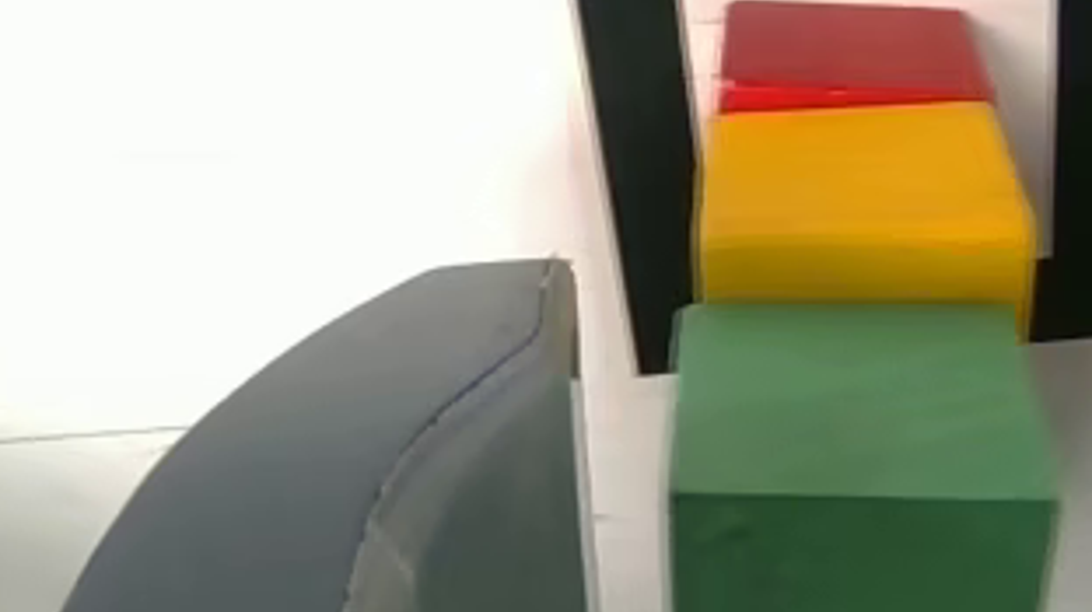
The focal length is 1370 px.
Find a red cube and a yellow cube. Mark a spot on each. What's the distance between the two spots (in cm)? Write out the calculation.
Red cube: pixel (796, 54), depth ≈ 21.1 cm
Yellow cube: pixel (890, 201), depth ≈ 17.5 cm
Offset in the image plane ≈ 2.9 cm
Depth offset = 21.1 - 17.5 = 3.6 cm
Total distance = sqrt(offset in the image plane^2 + depth offset^2) = sqrt(2.9^2 + 3.6^2) = 4.6 cm
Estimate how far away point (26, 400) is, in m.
0.298
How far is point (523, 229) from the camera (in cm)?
26.1
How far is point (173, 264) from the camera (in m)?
0.274
